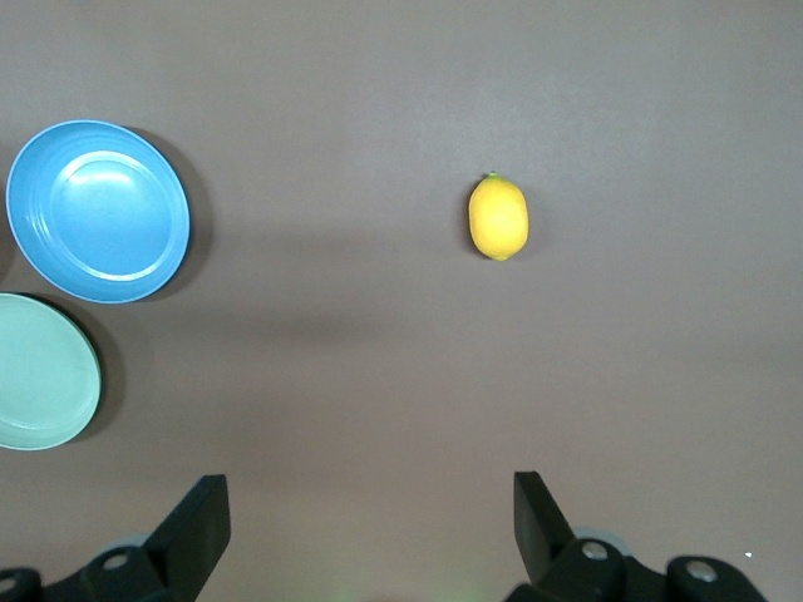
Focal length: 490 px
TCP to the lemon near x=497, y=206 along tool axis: 13.4 in.
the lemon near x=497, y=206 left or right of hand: Right.
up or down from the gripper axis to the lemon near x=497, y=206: Up.
